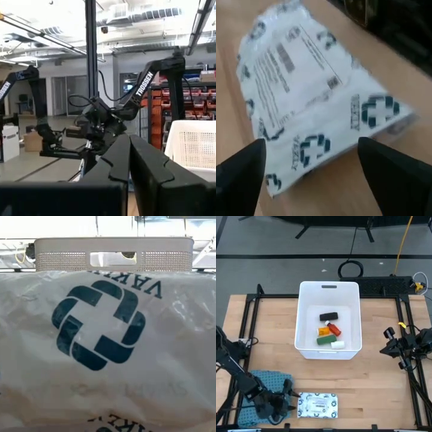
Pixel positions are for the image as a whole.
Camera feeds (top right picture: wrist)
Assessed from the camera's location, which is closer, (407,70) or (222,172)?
(222,172)

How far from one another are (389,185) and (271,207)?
129 millimetres

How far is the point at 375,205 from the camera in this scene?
0.152m

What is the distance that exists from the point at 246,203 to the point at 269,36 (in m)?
0.201

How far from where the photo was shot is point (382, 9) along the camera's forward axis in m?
0.258

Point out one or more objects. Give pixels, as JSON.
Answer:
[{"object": "packet", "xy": [309, 95]}]

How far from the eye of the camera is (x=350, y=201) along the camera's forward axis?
15.7 cm

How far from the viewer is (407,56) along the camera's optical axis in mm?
215

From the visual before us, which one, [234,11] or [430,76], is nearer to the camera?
[430,76]

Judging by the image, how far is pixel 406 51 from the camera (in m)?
0.218

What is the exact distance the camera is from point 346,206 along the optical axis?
15.6 centimetres

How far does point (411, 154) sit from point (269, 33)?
0.636 feet

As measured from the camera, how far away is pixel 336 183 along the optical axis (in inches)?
6.60

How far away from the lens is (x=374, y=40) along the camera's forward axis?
9.38 inches

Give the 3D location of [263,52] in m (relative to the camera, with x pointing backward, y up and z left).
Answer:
(-0.217, 0.064, 0.070)

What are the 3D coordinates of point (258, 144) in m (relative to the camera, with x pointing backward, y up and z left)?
(-0.092, -0.018, 0.032)

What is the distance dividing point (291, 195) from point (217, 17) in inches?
17.58

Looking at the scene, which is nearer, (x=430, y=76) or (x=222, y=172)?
(x=222, y=172)
